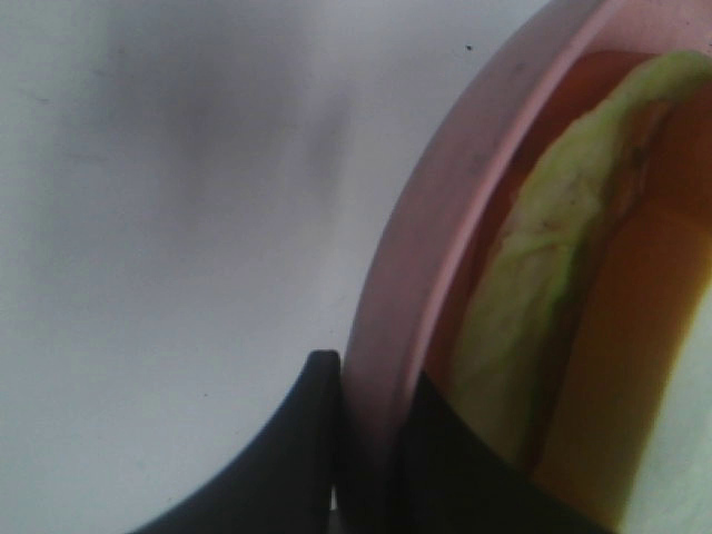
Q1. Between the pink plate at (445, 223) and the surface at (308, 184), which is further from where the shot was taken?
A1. the surface at (308, 184)

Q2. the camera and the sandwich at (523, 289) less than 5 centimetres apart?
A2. no

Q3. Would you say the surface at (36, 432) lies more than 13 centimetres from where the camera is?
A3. yes

